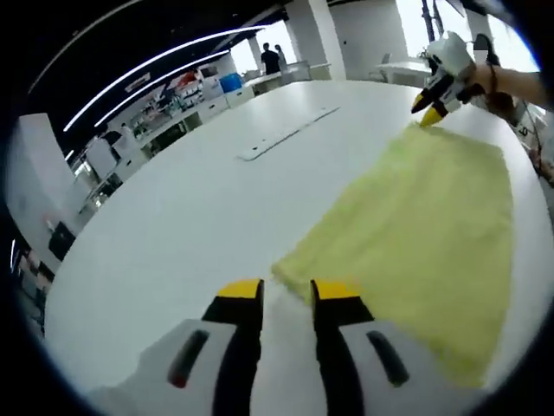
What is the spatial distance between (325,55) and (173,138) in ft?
11.734

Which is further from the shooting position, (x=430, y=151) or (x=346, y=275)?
(x=430, y=151)

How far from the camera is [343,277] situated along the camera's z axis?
12.9cm

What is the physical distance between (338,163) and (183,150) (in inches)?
20.18

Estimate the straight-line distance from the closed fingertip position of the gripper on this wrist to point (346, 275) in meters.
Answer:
0.051

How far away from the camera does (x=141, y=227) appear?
0.884 feet

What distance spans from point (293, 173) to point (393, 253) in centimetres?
16.7

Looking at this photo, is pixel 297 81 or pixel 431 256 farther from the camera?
pixel 297 81

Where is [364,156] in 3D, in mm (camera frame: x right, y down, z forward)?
(115, -68, 239)

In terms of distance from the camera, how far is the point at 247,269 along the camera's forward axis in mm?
162

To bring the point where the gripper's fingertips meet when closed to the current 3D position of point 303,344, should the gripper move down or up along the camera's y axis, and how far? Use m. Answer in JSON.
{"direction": "down", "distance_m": 0.051}

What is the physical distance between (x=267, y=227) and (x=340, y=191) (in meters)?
0.091

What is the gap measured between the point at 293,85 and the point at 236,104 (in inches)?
56.48

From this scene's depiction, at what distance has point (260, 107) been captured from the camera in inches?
24.32

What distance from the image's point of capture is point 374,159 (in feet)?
0.748

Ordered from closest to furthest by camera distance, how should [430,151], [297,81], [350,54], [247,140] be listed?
[430,151], [247,140], [297,81], [350,54]

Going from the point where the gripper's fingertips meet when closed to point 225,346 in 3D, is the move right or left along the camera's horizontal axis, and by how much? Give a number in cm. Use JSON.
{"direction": "left", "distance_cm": 2.0}

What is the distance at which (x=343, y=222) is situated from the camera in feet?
0.543

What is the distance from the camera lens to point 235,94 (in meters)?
1.953

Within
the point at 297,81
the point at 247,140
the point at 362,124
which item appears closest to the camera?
the point at 362,124

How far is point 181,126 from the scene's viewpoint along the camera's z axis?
2485 millimetres

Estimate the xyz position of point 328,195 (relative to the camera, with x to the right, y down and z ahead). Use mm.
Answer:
(49, -10, 204)

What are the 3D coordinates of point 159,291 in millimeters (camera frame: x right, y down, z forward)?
(-149, 104, 161)

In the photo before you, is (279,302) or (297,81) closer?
(279,302)

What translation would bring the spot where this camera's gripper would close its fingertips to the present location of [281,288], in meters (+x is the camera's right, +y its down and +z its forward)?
(0.000, 0.020, 0.017)

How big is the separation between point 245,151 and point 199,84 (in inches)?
253.66

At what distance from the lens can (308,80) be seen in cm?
218.7
